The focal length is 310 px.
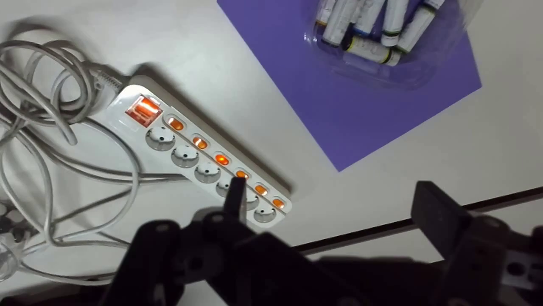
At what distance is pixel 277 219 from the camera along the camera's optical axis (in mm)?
534

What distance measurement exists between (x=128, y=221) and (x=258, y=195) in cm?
23.7

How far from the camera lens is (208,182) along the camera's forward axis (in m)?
0.474

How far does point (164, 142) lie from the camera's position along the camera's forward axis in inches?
17.53

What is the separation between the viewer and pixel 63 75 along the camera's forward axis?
39.4cm

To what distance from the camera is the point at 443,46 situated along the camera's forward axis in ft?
1.402

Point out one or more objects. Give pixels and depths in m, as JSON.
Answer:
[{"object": "purple sheet", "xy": [293, 76], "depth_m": 0.438}, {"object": "larger red-orange switch", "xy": [144, 111], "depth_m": 0.400}]

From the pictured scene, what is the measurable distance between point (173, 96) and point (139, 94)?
0.164 ft

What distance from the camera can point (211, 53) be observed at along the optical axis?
40.8 centimetres

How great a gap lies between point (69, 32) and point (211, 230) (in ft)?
1.273

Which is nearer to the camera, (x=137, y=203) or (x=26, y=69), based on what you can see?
(x=26, y=69)

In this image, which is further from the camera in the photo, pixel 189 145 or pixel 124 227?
pixel 124 227

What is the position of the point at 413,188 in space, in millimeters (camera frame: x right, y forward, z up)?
(267, 593, -64)

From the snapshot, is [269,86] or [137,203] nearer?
[269,86]

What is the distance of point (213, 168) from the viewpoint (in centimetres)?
47.7

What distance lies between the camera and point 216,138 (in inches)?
17.61

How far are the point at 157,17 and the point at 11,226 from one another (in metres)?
0.399

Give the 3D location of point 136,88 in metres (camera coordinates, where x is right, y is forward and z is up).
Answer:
(-0.168, 0.381, 0.081)
